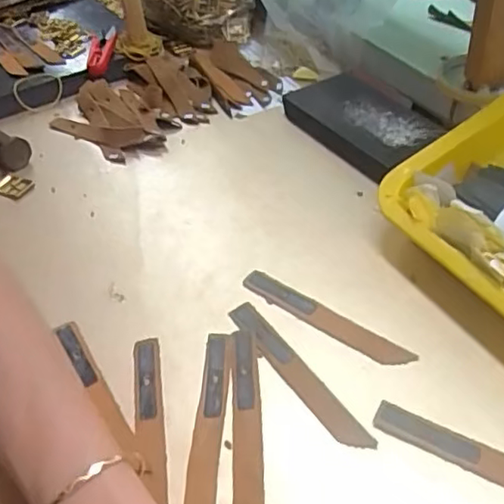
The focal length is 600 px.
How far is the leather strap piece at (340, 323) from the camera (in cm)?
40.3
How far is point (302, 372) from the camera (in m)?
0.37
